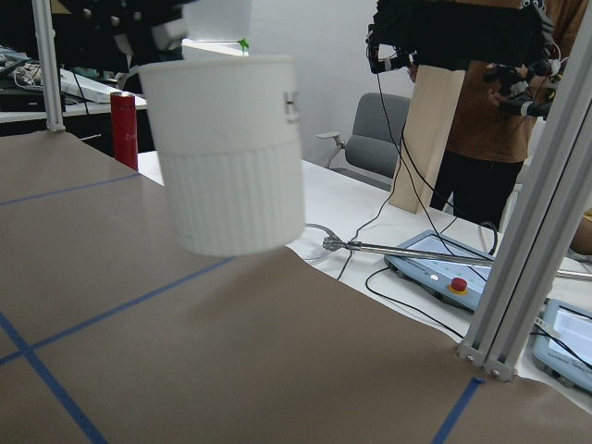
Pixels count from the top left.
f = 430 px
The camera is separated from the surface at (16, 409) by 41.8 centimeters.
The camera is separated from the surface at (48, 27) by 106.5 centimeters.
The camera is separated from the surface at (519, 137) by 145.3 centimeters.
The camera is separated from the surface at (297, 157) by 24.8 centimeters.
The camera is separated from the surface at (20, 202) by 80.3 centimeters.
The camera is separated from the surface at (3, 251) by 65.6 centimeters.
